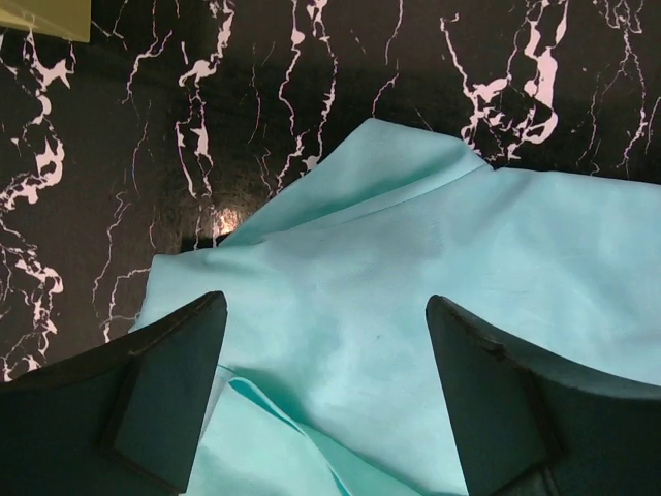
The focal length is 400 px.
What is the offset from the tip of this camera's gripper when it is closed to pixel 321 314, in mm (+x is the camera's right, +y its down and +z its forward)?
(-4, 15, 73)

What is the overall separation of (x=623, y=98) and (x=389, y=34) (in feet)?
0.457

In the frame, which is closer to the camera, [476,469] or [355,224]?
[476,469]

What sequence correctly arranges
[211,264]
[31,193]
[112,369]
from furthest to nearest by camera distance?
[31,193]
[211,264]
[112,369]

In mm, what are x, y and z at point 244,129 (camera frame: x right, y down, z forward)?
(-51, -70, 231)

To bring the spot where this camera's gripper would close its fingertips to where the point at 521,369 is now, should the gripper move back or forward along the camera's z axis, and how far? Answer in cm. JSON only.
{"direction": "back", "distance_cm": 6.9}

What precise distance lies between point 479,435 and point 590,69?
22.3 centimetres

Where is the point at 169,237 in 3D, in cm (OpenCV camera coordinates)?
(-9.9, -0.9, 24.5)

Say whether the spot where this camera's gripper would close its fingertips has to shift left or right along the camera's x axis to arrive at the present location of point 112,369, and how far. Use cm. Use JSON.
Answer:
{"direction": "left", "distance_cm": 4.0}

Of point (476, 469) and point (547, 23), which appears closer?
point (476, 469)

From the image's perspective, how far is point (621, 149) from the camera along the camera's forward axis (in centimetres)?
23.5

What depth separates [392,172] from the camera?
22.6 cm

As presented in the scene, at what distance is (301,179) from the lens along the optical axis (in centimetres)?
22.8

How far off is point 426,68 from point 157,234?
18.5cm

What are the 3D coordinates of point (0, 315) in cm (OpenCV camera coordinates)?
(-21.3, 4.1, 25.6)

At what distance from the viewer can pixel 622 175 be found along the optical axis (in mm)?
238

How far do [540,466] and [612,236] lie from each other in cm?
22.5

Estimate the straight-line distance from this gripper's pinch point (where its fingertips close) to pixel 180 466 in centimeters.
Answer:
6.9

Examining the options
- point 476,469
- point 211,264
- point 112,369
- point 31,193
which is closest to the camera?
point 112,369

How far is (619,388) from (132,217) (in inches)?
9.75

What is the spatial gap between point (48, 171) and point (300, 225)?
15.5 cm

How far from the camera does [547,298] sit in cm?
25.0

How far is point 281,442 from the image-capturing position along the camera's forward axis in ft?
0.891

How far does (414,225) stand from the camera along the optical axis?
218 mm

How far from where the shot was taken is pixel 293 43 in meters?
0.221

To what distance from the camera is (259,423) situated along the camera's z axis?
267mm

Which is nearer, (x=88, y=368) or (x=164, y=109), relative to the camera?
(x=88, y=368)
